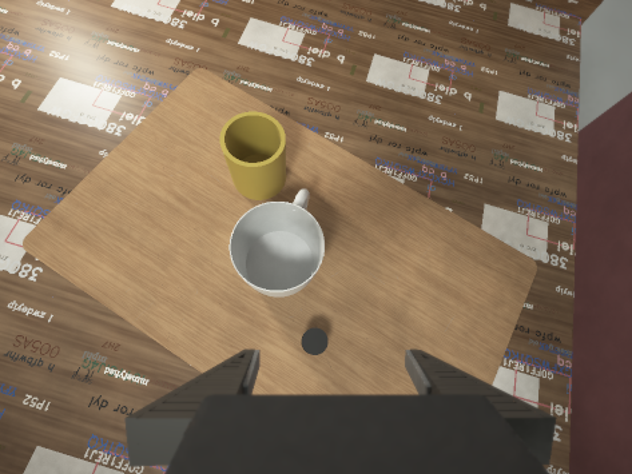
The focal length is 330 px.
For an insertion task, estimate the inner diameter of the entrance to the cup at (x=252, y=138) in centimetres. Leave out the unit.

5.4

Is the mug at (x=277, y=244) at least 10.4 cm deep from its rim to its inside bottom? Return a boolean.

false

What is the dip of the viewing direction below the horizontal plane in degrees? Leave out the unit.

71

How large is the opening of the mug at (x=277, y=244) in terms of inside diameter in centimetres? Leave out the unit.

8.0

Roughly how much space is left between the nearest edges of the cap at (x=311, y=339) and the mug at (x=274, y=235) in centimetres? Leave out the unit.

3.7

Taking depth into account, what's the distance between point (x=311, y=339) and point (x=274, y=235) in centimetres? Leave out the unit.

11.6

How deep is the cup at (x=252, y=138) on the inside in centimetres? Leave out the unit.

6.8

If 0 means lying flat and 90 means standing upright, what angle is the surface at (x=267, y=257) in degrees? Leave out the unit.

0

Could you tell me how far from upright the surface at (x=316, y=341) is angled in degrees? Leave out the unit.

90

